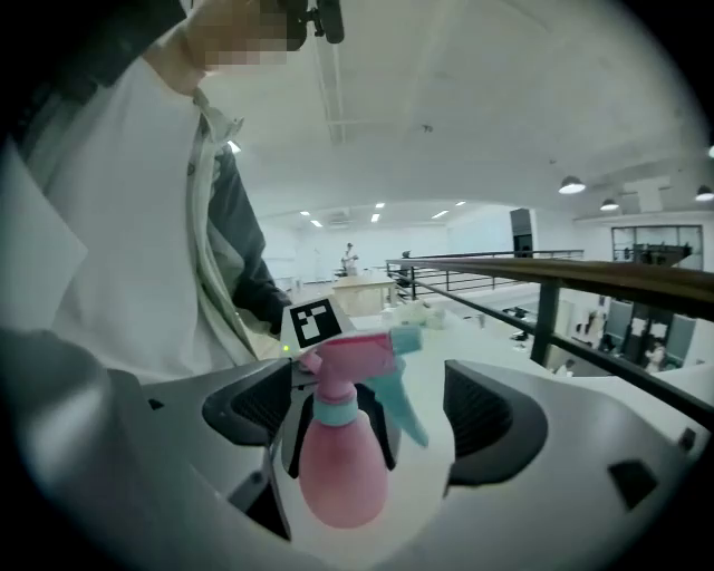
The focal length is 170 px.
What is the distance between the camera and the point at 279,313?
0.33 metres

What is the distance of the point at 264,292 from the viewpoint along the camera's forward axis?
12.86 inches

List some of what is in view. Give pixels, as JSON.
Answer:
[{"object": "bottle", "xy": [344, 462]}]

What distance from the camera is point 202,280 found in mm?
186

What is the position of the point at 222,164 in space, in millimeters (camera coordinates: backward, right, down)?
(-216, -245, -210)

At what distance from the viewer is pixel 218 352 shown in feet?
0.61

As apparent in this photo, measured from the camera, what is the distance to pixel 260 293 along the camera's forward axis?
1.059 feet

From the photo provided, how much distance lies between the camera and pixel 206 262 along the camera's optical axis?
185mm

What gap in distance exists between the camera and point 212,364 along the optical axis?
17.1 centimetres

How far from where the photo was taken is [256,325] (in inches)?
13.38

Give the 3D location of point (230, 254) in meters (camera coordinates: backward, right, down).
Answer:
(-0.246, -0.220, -0.045)
